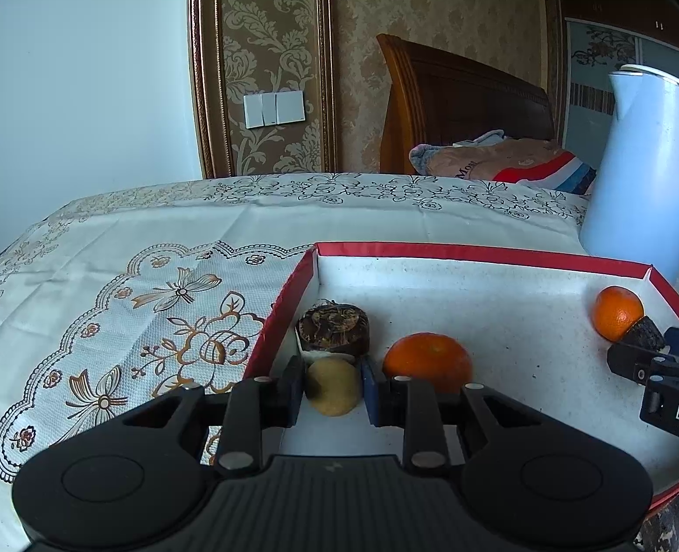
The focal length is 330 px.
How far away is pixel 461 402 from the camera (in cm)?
9.1

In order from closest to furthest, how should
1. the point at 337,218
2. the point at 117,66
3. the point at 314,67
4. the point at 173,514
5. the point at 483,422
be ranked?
the point at 173,514, the point at 483,422, the point at 337,218, the point at 117,66, the point at 314,67

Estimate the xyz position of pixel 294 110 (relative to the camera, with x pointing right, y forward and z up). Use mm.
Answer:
(-121, 818, 456)

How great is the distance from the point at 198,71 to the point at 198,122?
131 millimetres

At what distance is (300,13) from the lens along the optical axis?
686 mm

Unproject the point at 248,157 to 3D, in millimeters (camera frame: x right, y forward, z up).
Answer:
(-238, 801, 314)

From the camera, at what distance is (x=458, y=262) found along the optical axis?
0.225 metres

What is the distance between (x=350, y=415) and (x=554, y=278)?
192 mm

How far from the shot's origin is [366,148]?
1.096 metres

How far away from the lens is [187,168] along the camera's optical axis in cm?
73.6

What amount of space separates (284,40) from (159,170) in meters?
0.476

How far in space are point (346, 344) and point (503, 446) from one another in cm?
10.8

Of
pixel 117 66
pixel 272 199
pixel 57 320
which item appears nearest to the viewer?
pixel 57 320

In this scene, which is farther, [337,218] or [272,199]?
[272,199]

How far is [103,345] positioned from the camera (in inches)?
7.41

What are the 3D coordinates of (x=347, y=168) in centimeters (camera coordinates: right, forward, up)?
(2.8, 108.2, 36.8)

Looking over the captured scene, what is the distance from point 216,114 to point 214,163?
0.412 ft

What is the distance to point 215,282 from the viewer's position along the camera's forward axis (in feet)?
0.840

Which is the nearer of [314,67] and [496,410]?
[496,410]

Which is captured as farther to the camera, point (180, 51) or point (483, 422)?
point (180, 51)

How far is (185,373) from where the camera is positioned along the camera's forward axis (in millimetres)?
173

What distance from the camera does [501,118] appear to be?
1370 millimetres

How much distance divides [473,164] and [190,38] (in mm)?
852
